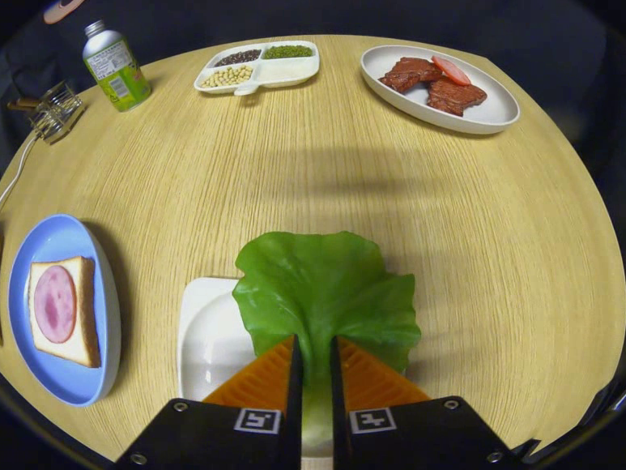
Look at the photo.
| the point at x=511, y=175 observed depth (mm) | 204 |
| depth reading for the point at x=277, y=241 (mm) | 163 |
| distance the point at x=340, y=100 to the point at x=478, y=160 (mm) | 159 |
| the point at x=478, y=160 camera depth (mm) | 212 |
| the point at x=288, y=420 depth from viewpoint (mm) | 69 |
